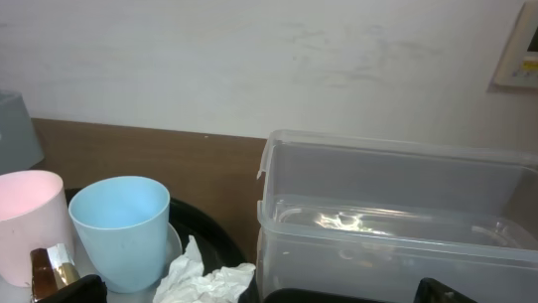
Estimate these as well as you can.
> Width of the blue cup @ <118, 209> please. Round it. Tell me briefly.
The blue cup @ <118, 209>: about 7cm.
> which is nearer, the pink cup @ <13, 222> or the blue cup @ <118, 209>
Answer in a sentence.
The pink cup is in front.
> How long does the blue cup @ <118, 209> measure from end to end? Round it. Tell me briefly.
Roughly 10cm at its longest.
